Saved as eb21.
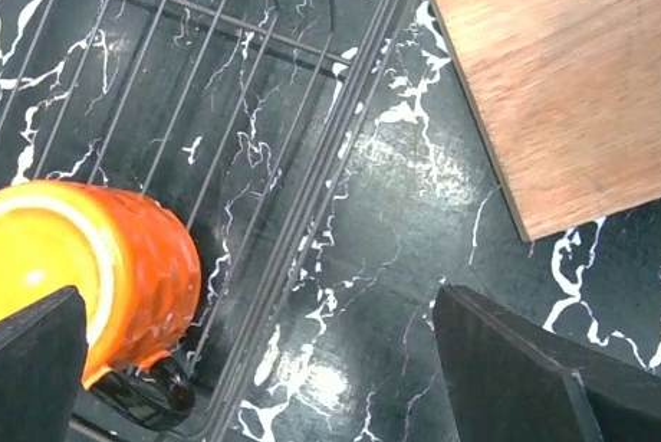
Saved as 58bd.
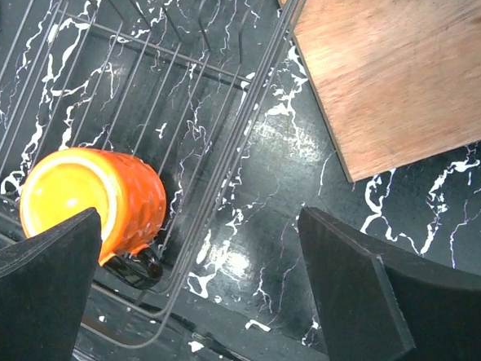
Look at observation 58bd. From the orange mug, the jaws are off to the right as seen in the photo.
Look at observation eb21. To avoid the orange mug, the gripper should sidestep right.
